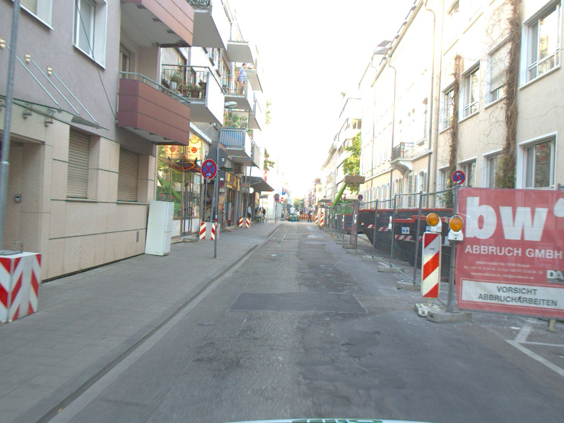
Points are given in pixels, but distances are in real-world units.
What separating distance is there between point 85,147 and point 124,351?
672 centimetres

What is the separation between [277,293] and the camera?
1146cm

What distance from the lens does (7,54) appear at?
8352 millimetres

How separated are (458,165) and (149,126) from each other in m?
16.5

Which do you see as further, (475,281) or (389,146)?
(389,146)

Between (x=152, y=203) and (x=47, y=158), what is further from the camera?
(x=152, y=203)

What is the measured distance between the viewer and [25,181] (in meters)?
9.77

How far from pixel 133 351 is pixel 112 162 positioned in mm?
7428

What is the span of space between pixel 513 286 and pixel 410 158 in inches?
1163

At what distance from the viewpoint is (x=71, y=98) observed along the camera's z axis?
10826 millimetres

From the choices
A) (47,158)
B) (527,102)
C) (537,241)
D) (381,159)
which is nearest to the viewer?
(537,241)

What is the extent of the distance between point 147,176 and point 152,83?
265 cm

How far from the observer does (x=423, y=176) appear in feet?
110

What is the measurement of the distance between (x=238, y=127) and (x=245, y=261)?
44.5 ft

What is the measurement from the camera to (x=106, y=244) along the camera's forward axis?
13022 millimetres

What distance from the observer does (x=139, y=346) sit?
6.81 m

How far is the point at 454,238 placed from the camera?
850 centimetres

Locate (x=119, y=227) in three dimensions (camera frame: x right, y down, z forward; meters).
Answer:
(-3.92, 0.36, 13.95)

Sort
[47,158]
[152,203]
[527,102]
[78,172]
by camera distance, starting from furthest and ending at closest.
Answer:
[527,102] > [152,203] > [78,172] > [47,158]

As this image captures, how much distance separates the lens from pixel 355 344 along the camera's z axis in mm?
7099

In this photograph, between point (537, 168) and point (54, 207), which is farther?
point (537, 168)

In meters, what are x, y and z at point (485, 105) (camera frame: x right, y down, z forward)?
(8.12, -4.01, 22.31)

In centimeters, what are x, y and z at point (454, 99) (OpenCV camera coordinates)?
(809, -503, 2639)
